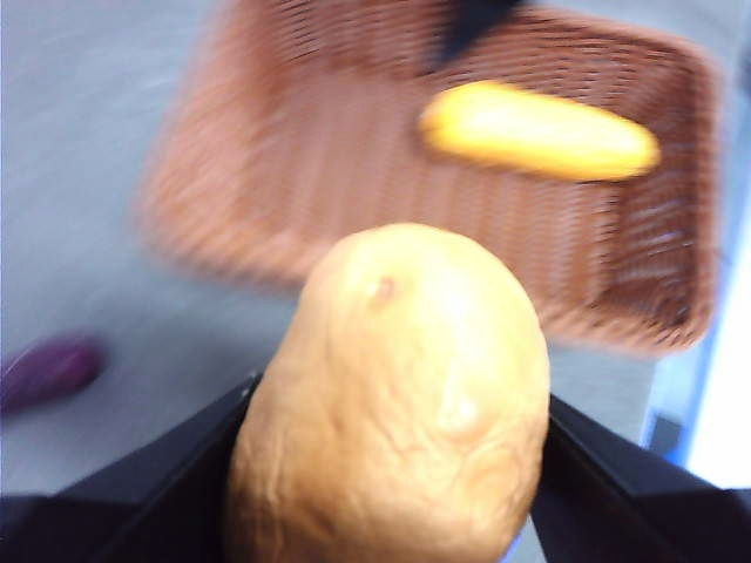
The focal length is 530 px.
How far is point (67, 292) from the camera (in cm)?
43.1
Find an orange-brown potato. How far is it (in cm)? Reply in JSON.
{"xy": [394, 411], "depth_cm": 7.8}
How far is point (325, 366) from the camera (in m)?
0.085
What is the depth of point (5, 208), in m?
0.474
